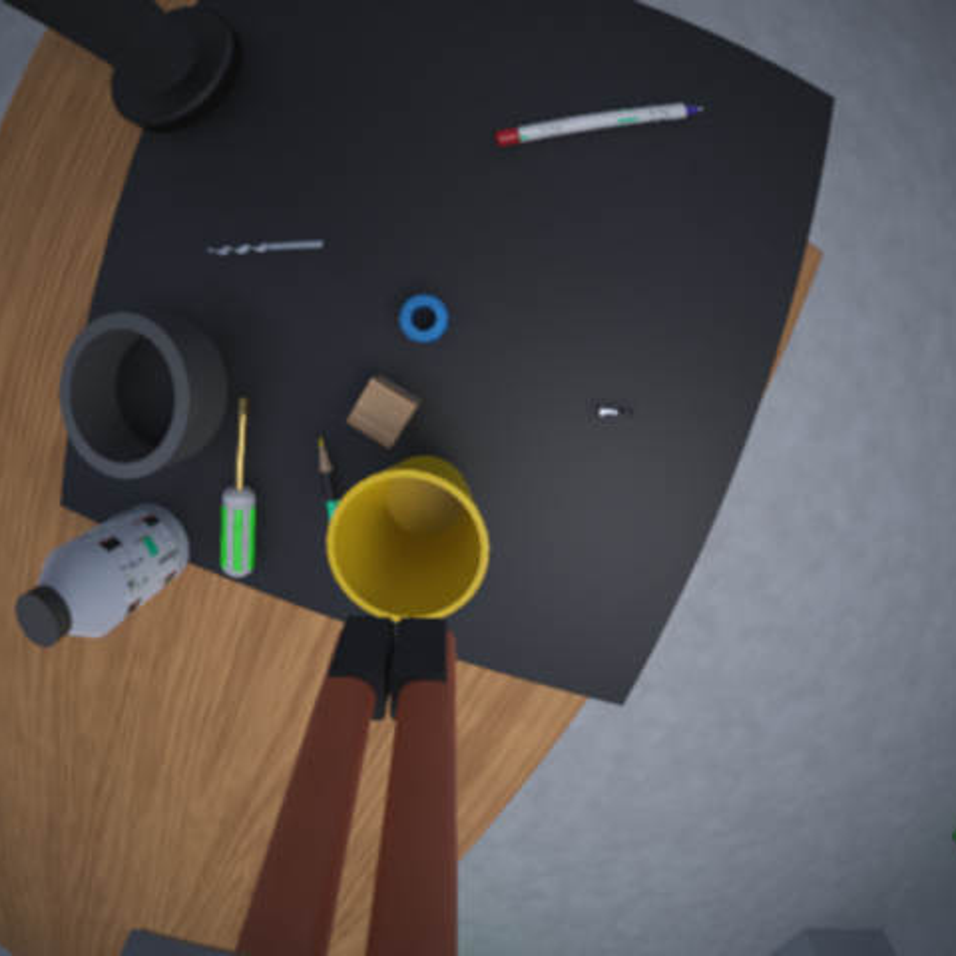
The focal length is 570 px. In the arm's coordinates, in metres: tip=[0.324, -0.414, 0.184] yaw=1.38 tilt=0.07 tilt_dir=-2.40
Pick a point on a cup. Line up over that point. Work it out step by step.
Cup: at (409, 540)
Going straight down, the gripper lands at: (443, 476)
Offset right in the image ≈ -0.021 m
Offset up in the image ≈ -0.045 m
Image right, in the arm's axes = (cos(yaw), sin(yaw)) = (cos(1.38), sin(1.38)) = (0.190, 0.982)
Image up, in the arm's axes = (-sin(yaw), cos(yaw)) = (-0.982, 0.190)
Move = offset right · image right + offset up · image up = -0.021 · (0.190, 0.982) + (-0.045) · (-0.982, 0.190) = (0.040, -0.029) m
Goal = tip + move = (0.324, -0.414) + (0.040, -0.029) = (0.364, -0.443) m
Distance to move = √(0.040² + (-0.029)²) = 0.049 m
Already lined up (within 0.02 m)? 0.049 ≥ 0.02, so no
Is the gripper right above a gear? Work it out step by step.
Gear: at (409, 319)
Going straight down, the gripper lands at: (443, 476)
Offset right in the image ≈ -0.020 m
Offset up in the image ≈ 0.078 m
Image right, in the arm's axes = (cos(yaw), sin(yaw)) = (cos(1.38), sin(1.38)) = (0.190, 0.982)
Image up, in the arm's axes = (-sin(yaw), cos(yaw)) = (-0.982, 0.190)
Move = offset right · image right + offset up · image up = -0.020 · (0.190, 0.982) + 0.078 · (-0.982, 0.190) = (-0.080, -0.005) m
Goal = tip + move = (0.324, -0.414) + (-0.080, -0.005) = (0.244, -0.419) m
Distance to move = √((-0.080)² + (-0.005)²) = 0.080 m
Lined up (within 0.02 m)? 0.080 ≥ 0.02, so no
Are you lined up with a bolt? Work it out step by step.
Bolt: at (614, 411)
Going straight down, the gripper lands at: (443, 476)
Offset right in the image ≈ 0.092 m
Offset up in the image ≈ 0.031 m
Image right, in the arm's axes = (cos(yaw), sin(yaw)) = (cos(1.38), sin(1.38)) = (0.190, 0.982)
Image up, in the arm's axes = (-sin(yaw), cos(yaw)) = (-0.982, 0.190)
Move = offset right · image right + offset up · image up = 0.092 · (0.190, 0.982) + 0.031 · (-0.982, 0.190) = (-0.013, 0.096) m
Goal = tip + move = (0.324, -0.414) + (-0.013, 0.096) = (0.311, -0.318) m
Distance to move = √((-0.013)² + 0.096²) = 0.097 m
Lined up (within 0.02 m)? 0.097 ≥ 0.02, so no
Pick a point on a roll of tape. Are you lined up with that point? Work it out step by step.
Roll of tape: at (100, 403)
Going straight down, the gripper lands at: (443, 476)
Offset right in the image ≈ -0.217 m
Offset up in the image ≈ 0.036 m
Image right, in the arm's axes = (cos(yaw), sin(yaw)) = (cos(1.38), sin(1.38)) = (0.190, 0.982)
Image up, in the arm's axes = (-sin(yaw), cos(yaw)) = (-0.982, 0.190)
Move = offset right · image right + offset up · image up = -0.217 · (0.190, 0.982) + 0.036 · (-0.982, 0.190) = (-0.077, -0.206) m
Goal = tip + move = (0.324, -0.414) + (-0.077, -0.206) = (0.247, -0.620) m
Distance to move = √((-0.077)² + (-0.206)²) = 0.220 m
Lined up (within 0.02 m)? 0.220 ≥ 0.02, so no
